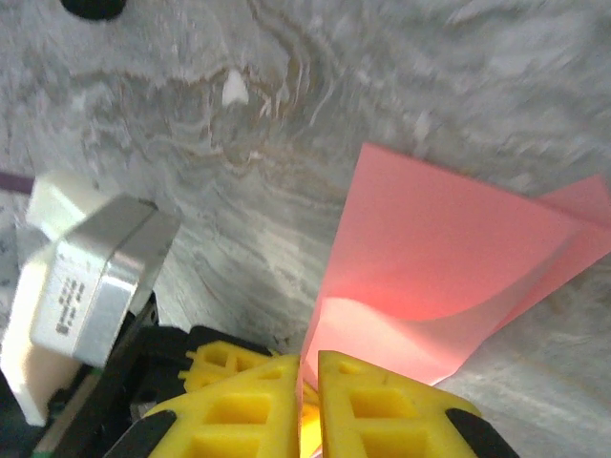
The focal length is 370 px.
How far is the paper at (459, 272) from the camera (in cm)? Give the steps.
Real span ~ 6.7 cm
Edge pixels: (445, 377), (473, 181)
Apparent span = sqrt((473 - 445)**2 + (377 - 181)**2) = 198 px
Depth = focal length * real span / apparent span = 370 * 6.7 / 198 = 12.5 cm
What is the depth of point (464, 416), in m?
0.06
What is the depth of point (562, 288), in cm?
10.3
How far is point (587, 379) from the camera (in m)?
0.10
